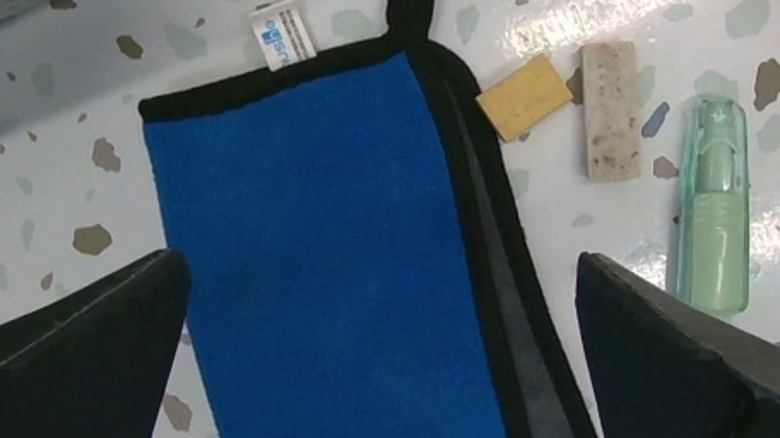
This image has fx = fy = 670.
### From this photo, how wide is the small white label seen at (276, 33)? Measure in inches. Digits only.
0.8

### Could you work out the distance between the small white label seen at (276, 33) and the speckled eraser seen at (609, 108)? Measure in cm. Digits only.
13.9

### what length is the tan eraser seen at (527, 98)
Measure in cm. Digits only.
3.2

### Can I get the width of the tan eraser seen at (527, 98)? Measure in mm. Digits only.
22

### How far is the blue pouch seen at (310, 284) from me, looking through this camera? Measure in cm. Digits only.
28.0

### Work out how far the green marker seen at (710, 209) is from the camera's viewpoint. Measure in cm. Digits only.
25.8

